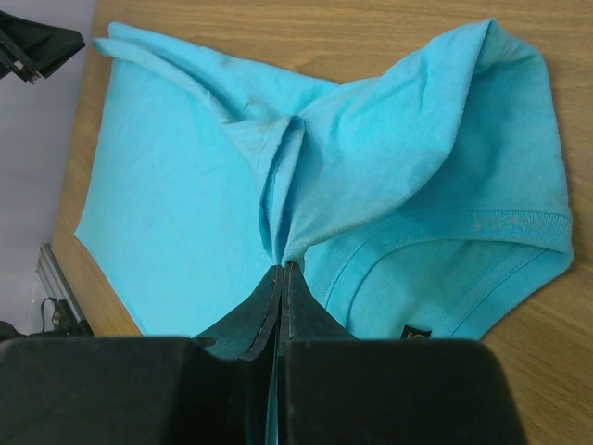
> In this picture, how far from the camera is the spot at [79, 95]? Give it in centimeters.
Depth: 67.0 cm.
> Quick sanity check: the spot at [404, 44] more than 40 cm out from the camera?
no
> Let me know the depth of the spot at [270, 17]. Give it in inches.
12.9 in.
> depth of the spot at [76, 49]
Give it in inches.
Its depth is about 20.3 in.
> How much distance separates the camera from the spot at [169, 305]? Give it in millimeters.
424 mm, roughly.
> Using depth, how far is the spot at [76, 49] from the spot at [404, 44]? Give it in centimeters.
It's about 49.2 cm.
